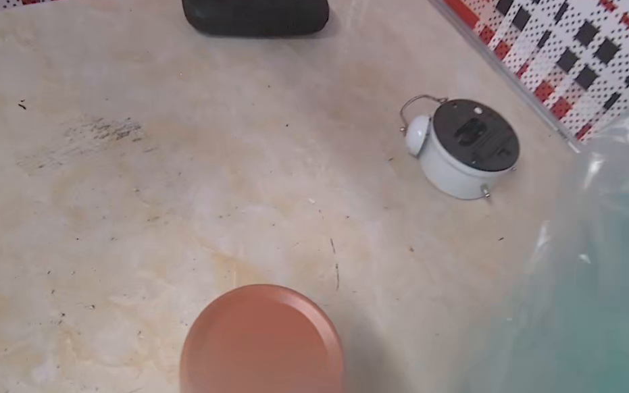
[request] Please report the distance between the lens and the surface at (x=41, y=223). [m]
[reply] Somewhere near 0.352 meters.
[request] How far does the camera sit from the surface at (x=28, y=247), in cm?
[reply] The depth is 33.8 centimeters.
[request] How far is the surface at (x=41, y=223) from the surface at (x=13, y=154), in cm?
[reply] About 7.3 centimeters, straight-line.
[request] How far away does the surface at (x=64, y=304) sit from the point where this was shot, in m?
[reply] Its depth is about 0.317 meters.
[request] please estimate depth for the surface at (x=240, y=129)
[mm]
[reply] The camera is 456 millimeters from the surface at (x=240, y=129).
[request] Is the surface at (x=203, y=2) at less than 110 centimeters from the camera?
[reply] yes
